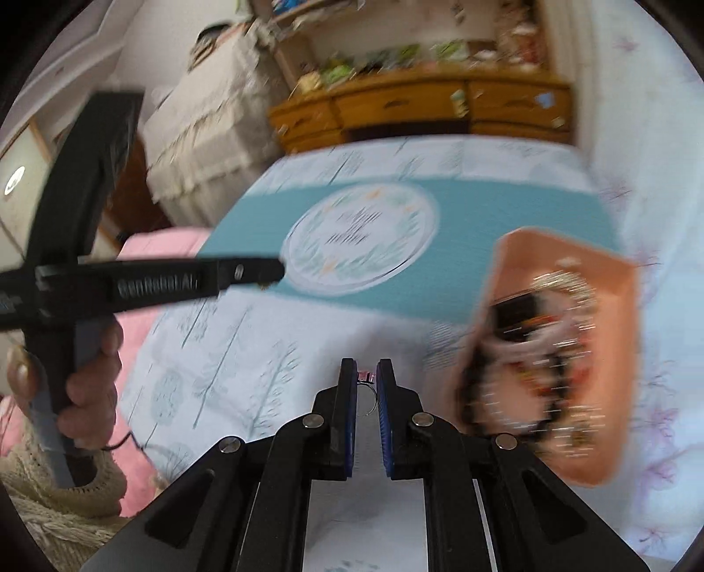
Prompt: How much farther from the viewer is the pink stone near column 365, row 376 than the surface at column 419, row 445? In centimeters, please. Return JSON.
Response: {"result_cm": 14.3}

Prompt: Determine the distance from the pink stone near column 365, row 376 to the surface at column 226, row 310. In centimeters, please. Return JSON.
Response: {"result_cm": 21.5}

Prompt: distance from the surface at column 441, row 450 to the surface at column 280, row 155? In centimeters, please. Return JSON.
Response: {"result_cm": 142.3}

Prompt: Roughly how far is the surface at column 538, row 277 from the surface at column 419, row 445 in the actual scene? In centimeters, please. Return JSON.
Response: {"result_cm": 21.0}

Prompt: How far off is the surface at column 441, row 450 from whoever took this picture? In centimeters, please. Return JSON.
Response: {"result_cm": 6.2}

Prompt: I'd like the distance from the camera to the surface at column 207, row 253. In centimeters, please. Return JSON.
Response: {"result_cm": 42.9}

